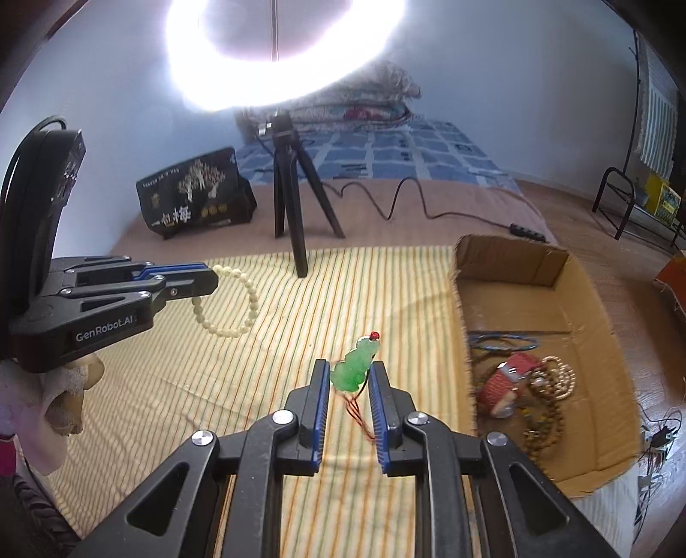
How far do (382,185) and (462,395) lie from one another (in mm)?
441

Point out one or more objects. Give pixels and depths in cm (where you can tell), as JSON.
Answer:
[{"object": "black tripod", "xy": [296, 215], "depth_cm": 30.1}, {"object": "green jade pendant", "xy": [355, 365], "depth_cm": 12.0}, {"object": "open cardboard box", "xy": [577, 315]}, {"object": "black printed bag", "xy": [193, 202], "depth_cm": 39.2}, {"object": "thin red cord", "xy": [358, 414]}]

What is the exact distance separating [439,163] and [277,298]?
59.8cm

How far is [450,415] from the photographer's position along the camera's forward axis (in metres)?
0.195

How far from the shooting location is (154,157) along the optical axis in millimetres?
541

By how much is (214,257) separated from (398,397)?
37.4 cm

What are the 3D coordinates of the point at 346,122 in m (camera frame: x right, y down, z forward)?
(0.007, -0.723, 0.918)

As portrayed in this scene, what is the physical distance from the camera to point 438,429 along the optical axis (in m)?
0.072

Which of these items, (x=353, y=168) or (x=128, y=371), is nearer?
(x=128, y=371)

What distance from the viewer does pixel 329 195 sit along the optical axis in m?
0.480

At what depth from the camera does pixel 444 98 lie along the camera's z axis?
1.099 meters

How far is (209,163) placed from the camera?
0.365 metres

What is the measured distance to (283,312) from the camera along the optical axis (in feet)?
0.951

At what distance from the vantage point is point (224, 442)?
0.069 metres

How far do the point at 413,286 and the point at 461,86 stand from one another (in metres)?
1.490

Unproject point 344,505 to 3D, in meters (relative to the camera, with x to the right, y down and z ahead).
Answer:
(-0.001, 0.156, 0.154)

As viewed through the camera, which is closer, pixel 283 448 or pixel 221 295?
pixel 283 448
